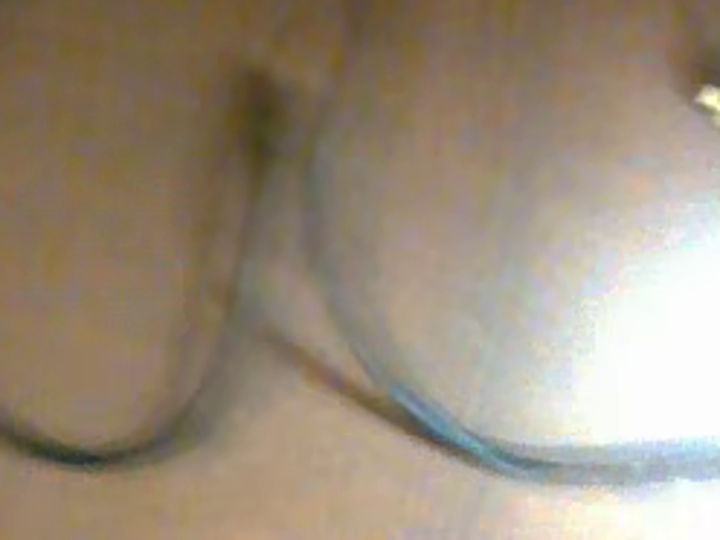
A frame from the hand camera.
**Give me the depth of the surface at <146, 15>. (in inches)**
It's 12.1in away.

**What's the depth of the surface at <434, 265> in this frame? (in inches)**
Its depth is about 12.0in.

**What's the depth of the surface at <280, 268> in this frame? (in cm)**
Estimated at 29.9cm.

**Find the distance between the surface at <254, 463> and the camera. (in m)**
About 0.288m.

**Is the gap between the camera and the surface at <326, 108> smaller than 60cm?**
Yes

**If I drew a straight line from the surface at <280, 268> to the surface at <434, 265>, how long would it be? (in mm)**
Straight line: 48mm.

